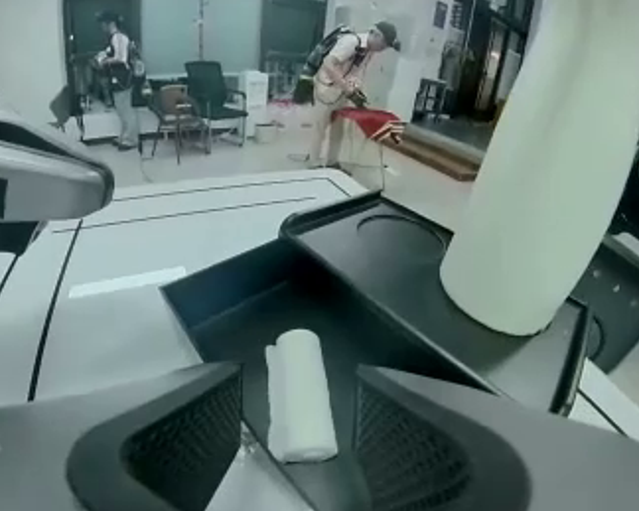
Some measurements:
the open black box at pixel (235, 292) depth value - 25.6 centimetres.
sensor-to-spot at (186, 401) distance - 7.1 centimetres.
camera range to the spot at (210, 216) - 40.4 centimetres.
